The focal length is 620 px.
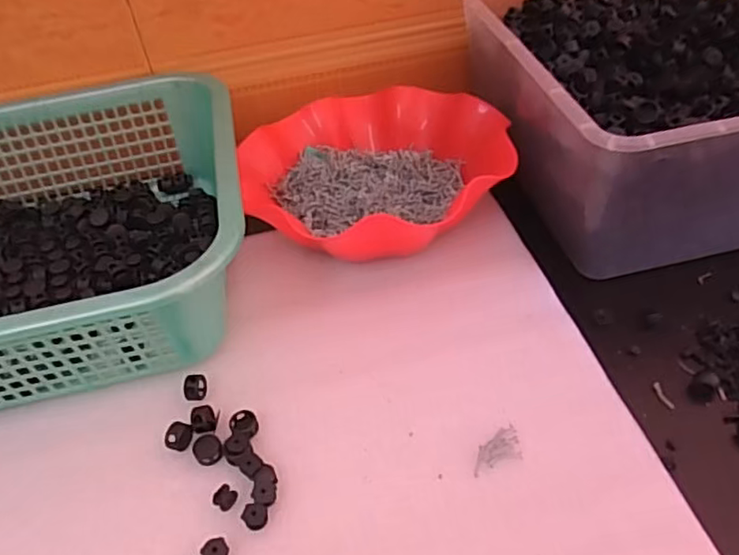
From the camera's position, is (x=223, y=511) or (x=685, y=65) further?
(x=685, y=65)

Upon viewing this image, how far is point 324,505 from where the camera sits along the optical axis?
35.5cm

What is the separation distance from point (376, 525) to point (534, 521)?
0.285ft

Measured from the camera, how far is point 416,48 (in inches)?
24.07

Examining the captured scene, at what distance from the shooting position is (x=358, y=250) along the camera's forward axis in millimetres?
439

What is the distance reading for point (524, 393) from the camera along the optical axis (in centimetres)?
39.1

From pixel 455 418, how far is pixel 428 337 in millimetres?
67

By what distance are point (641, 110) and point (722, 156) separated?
2.69 inches

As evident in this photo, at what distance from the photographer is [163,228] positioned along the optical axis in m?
0.526

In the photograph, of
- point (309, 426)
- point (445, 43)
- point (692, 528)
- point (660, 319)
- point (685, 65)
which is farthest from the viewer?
point (445, 43)

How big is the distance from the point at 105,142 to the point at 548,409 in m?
0.455

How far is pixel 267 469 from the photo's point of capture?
1.210 ft

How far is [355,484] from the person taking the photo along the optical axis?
1.190 ft

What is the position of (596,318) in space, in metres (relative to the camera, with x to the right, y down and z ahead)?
(0.163, 0.029, 0.444)

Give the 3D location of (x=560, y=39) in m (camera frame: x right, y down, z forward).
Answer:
(0.162, -0.202, 0.525)

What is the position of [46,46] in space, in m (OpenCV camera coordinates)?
(-0.281, -0.201, 0.537)

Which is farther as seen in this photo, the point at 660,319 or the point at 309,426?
the point at 660,319

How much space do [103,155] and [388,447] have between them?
39.5 cm

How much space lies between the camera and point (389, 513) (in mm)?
350

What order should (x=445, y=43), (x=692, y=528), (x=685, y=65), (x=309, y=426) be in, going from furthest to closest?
(x=445, y=43)
(x=685, y=65)
(x=309, y=426)
(x=692, y=528)

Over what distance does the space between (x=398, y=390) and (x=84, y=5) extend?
416 millimetres

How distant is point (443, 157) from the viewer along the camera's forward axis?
0.557 m

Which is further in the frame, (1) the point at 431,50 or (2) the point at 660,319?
(1) the point at 431,50
